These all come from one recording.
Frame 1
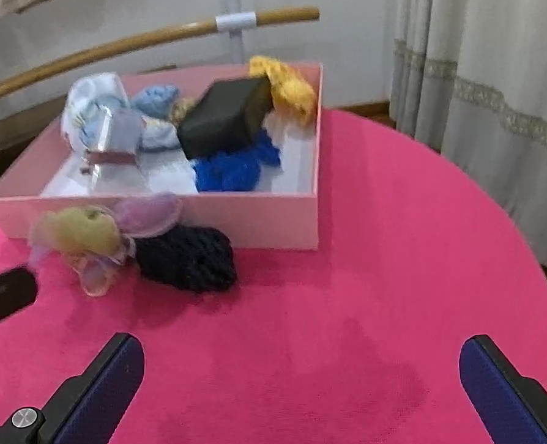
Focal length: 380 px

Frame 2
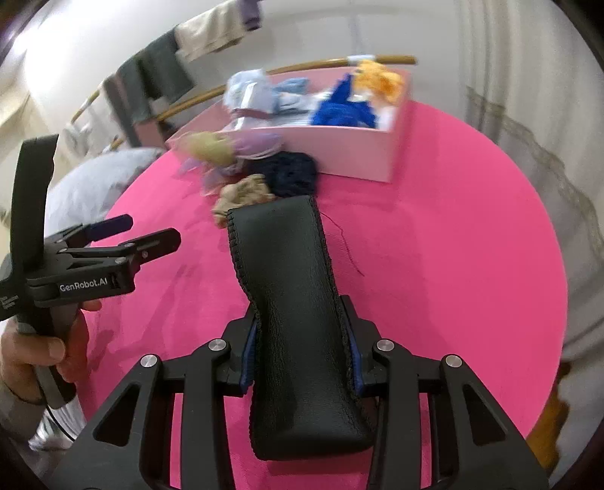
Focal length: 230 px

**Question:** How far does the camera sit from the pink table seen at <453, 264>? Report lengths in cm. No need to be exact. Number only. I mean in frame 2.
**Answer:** 12

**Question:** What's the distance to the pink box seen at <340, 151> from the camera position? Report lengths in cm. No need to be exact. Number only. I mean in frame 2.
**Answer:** 17

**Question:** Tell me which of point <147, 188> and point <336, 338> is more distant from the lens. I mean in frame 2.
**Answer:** point <147, 188>

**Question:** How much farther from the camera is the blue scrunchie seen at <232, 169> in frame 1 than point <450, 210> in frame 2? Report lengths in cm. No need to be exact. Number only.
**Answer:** 12

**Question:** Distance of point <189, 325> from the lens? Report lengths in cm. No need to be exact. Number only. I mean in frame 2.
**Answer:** 14

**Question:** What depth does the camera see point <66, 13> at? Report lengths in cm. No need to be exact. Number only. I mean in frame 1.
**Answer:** 117

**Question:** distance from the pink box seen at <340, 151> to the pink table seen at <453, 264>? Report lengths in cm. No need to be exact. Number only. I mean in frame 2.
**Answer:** 12

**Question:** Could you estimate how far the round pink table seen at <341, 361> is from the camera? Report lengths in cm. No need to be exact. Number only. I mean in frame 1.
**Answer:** 20

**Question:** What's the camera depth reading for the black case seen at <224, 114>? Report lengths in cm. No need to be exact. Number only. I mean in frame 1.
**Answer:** 26

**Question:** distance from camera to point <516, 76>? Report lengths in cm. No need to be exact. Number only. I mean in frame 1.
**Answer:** 91

